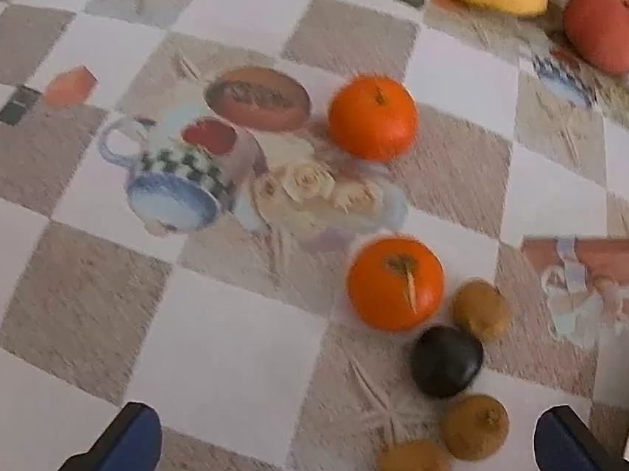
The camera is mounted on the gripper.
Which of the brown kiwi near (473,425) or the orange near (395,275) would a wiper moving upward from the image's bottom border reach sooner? the brown kiwi
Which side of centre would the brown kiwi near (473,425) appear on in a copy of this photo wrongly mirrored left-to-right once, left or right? left
